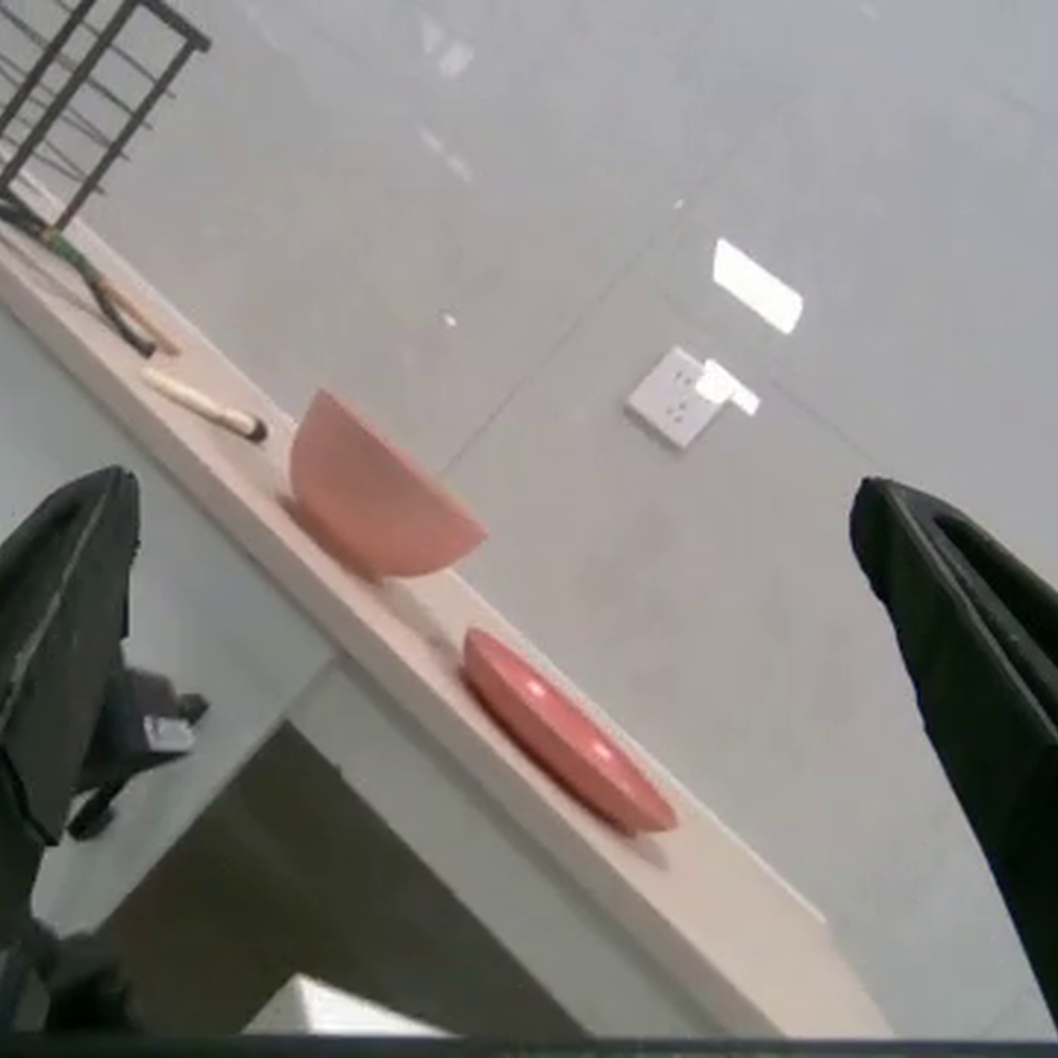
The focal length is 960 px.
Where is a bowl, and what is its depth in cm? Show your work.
Location: (371, 509)
Endpoints: (295, 442), (443, 567)
Size in the image = √((443 - 295)² + (567 - 442)²) = 194 px
Real size ≈ 11.9 cm
Depth = focal length · real size / size in the image = 960 · 11.9 / 194 = 58.9 cm
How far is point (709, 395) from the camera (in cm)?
103.3
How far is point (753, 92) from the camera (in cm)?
105.9
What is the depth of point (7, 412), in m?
0.567
